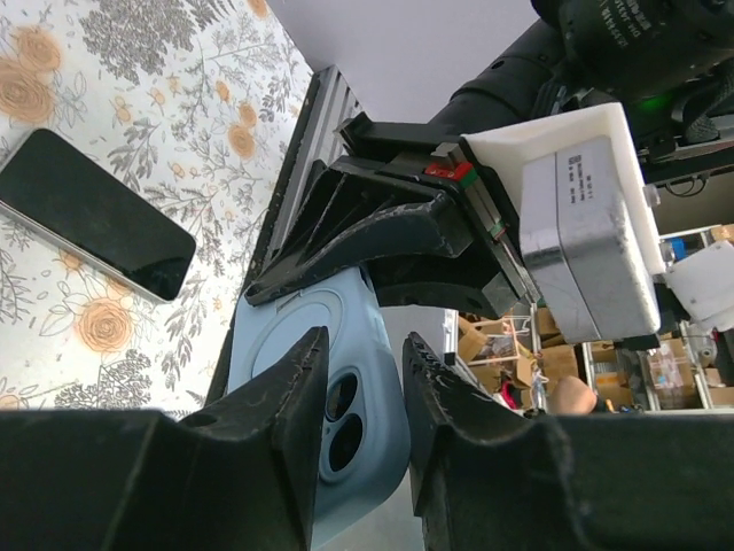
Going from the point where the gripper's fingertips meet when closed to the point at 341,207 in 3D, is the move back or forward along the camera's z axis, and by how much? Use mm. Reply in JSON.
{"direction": "forward", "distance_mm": 59}

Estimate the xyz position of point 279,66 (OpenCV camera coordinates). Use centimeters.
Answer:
(-11.9, -28.5, 59.4)

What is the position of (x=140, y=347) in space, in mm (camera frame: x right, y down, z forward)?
(-179, 53, 350)

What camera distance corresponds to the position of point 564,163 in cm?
11.6

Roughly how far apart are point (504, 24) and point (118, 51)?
1.738ft

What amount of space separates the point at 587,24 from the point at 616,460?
0.175 metres

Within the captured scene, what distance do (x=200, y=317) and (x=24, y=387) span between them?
14.7 centimetres

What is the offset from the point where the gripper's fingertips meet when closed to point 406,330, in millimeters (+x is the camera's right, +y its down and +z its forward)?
(68, 69, 638)

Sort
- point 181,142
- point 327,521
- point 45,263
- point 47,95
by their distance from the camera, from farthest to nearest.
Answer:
1. point 181,142
2. point 47,95
3. point 45,263
4. point 327,521

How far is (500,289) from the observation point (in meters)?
0.167

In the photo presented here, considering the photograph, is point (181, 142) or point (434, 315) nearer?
point (181, 142)

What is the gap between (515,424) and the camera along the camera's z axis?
0.233ft

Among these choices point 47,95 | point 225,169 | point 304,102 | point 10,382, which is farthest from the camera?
point 304,102

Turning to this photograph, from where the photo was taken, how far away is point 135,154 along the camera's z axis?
377 mm

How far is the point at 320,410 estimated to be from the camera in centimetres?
11.0

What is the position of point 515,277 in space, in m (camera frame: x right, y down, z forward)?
(0.055, -0.001, 0.167)

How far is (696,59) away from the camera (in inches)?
5.61

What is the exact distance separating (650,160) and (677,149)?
11 millimetres

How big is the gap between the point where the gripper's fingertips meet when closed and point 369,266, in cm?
5.9

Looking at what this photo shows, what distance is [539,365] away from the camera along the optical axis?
371.9 centimetres

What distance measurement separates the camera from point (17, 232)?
290mm

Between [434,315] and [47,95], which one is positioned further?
[434,315]

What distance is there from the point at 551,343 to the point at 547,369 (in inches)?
12.86

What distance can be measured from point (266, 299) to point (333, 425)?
0.092 m

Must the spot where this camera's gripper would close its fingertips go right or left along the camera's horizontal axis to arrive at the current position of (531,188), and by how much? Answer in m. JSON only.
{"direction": "right", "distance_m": 0.045}

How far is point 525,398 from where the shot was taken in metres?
3.159

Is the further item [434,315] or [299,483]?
[434,315]
